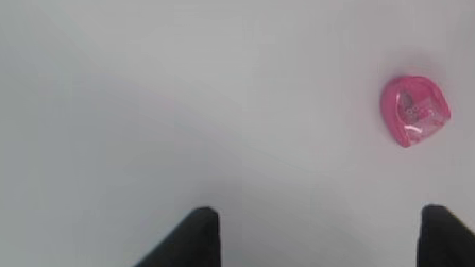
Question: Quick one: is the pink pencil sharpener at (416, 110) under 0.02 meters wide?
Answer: No.

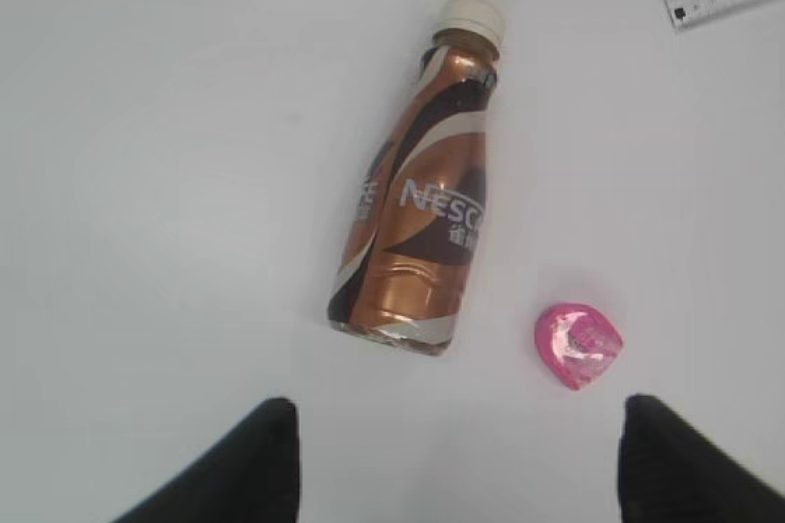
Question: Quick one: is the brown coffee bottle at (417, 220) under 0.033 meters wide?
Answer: No.

